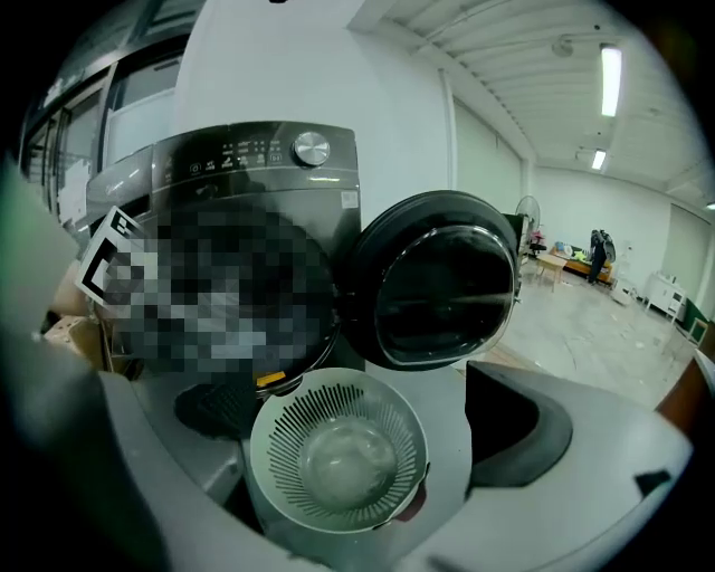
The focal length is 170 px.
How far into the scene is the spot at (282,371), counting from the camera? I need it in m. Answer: 0.390
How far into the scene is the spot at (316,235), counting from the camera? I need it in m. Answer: 0.316
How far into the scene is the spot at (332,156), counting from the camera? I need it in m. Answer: 0.277
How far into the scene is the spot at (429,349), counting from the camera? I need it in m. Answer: 0.353
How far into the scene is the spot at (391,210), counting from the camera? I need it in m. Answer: 0.289
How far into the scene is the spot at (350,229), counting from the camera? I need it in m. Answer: 0.347
